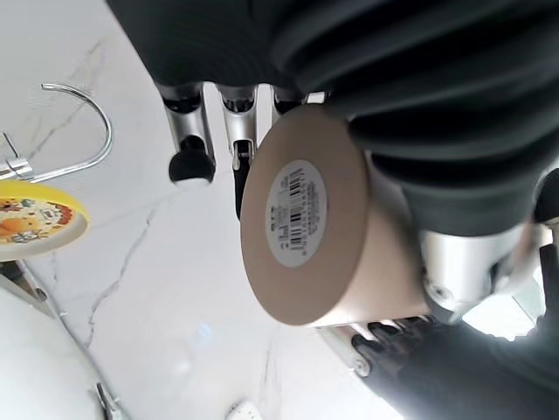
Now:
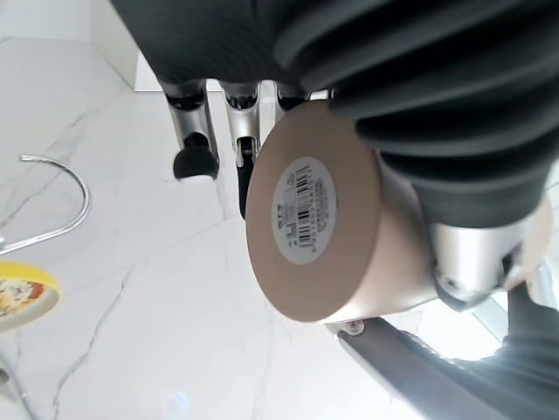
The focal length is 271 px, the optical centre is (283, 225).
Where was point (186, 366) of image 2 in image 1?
[208, 299]
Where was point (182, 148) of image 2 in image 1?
on the gripper
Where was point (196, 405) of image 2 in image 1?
[217, 334]
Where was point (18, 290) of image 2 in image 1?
[48, 214]
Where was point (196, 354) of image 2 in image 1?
[217, 290]
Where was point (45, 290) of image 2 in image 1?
[74, 216]
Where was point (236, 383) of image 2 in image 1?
[254, 319]
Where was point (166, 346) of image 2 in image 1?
[190, 280]
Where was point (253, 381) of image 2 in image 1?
[270, 319]
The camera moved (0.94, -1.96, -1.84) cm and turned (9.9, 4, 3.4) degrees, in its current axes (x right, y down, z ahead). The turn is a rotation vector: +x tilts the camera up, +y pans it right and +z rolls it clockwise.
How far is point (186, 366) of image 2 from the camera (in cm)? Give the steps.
Match in image 1: (208, 299)
Lens distortion: small
With the camera's turn undone = (208, 299) rotated by (-9.9, -4, -3.4) degrees = (188, 360)
Parallax in y = 360 - 366 = -6 px, too small to triangulate
Estimated depth ≈ 67.5 cm
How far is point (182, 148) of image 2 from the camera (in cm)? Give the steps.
Match in image 1: it moves with the camera, so can't triangulate
Estimated depth ≈ 12.5 cm
